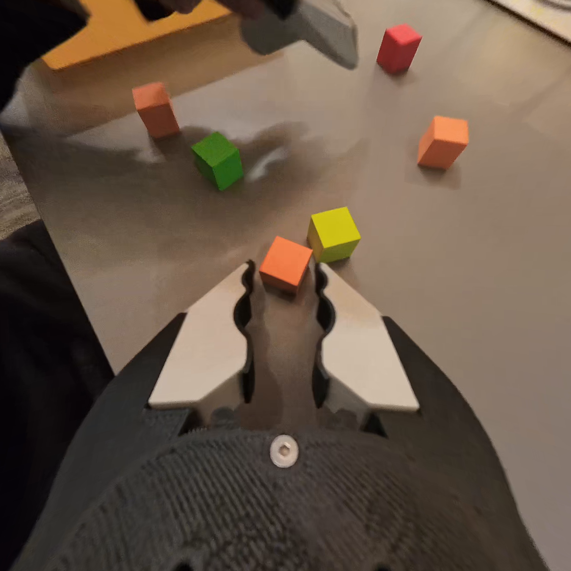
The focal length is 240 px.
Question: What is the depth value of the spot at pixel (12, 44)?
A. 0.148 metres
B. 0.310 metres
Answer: A. 0.148 metres

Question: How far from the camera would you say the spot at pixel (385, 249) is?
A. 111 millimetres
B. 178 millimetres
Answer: B. 178 millimetres

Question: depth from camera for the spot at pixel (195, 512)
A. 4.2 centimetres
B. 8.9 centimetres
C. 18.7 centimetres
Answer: A. 4.2 centimetres

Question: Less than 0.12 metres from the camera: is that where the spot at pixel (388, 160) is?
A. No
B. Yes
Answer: A. No

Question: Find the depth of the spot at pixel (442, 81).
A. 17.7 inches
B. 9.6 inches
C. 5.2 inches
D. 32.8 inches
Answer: B. 9.6 inches

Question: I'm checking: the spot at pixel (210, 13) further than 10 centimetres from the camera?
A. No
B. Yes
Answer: B. Yes

